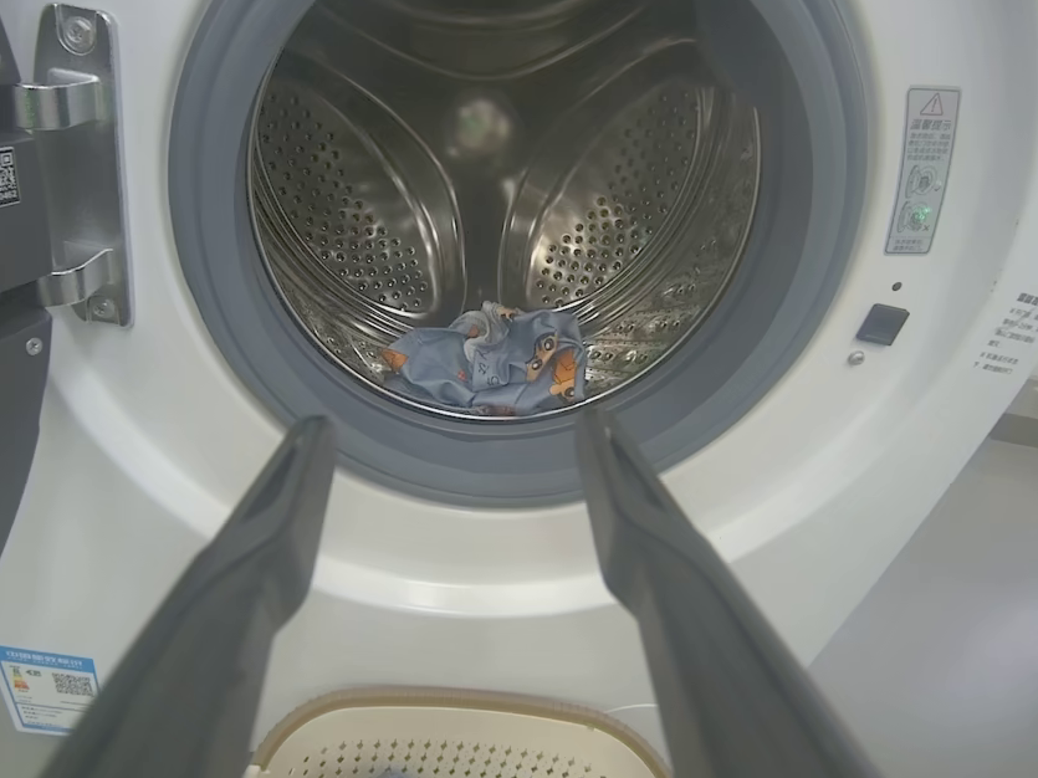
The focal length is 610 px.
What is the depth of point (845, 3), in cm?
23.8
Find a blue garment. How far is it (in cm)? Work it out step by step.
Location: (497, 367)
Edge pixels: (382, 353), (584, 363)
Size in pixels = sqrt((584 - 382)^2 + (363 - 353)^2) = 202 px
Actual size: about 13.6 cm
Distance = focal length * actual size / size in pixels = 610 * 13.6 / 202 = 41.1 cm
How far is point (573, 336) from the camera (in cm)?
41.4
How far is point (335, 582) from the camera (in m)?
0.359
